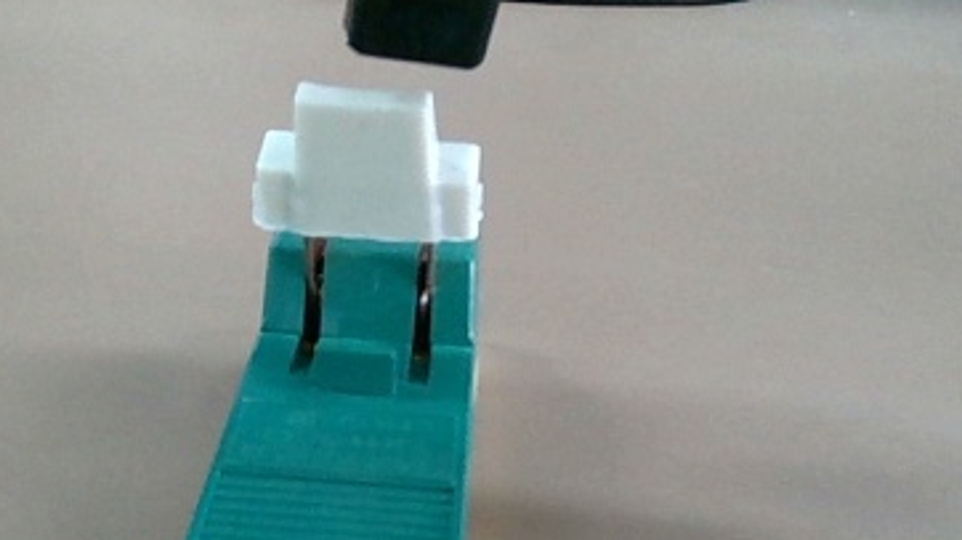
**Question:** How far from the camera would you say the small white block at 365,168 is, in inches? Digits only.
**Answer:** 7.2

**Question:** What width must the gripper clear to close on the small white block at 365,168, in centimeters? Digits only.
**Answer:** 2.6

